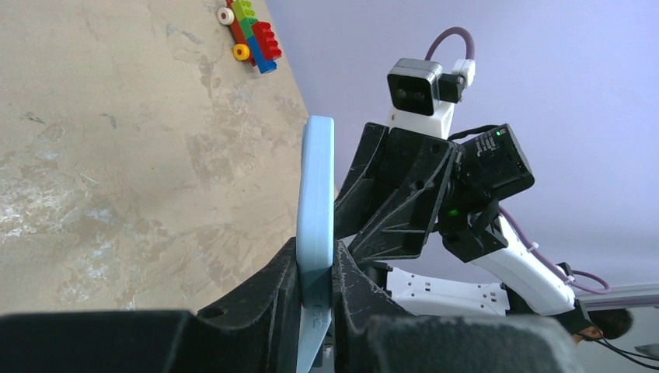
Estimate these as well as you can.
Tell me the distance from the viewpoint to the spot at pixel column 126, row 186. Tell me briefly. Looks like 36.9 centimetres.
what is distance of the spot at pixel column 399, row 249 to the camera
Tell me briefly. Somewhere near 28.1 centimetres.
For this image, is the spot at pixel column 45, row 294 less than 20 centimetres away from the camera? No
